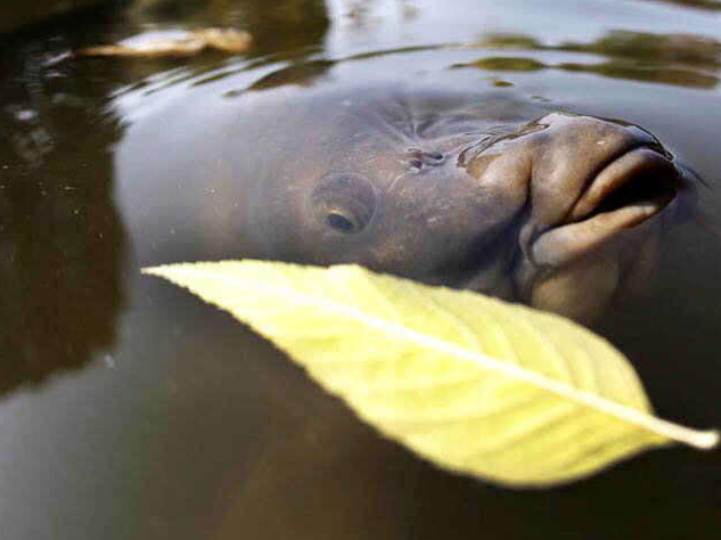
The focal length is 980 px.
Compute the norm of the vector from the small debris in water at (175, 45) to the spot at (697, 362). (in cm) 41.3
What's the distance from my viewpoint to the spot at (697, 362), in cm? 31.3
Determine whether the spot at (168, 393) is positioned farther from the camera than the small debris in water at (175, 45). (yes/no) No.
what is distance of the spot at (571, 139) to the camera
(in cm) 35.4
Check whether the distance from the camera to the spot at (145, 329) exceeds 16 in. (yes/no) No.
